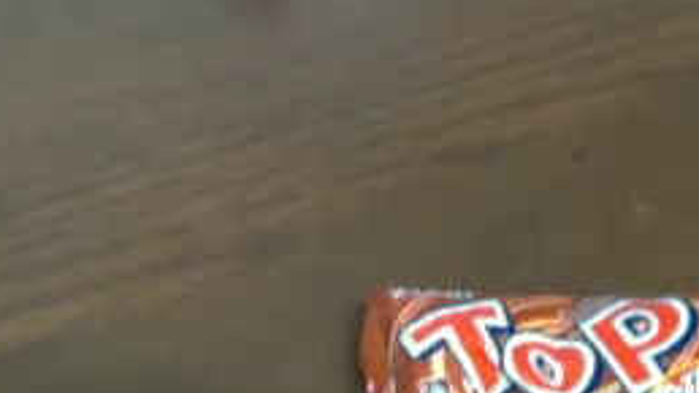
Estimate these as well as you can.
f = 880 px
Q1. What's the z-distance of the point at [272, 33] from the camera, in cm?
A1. 40.1cm.

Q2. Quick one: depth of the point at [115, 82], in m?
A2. 0.385m.

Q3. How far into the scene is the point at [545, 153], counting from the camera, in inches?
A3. 13.1in.

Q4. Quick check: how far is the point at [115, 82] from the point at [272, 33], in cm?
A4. 6.9cm.

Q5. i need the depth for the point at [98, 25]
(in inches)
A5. 16.4in.

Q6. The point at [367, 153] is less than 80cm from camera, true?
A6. Yes.

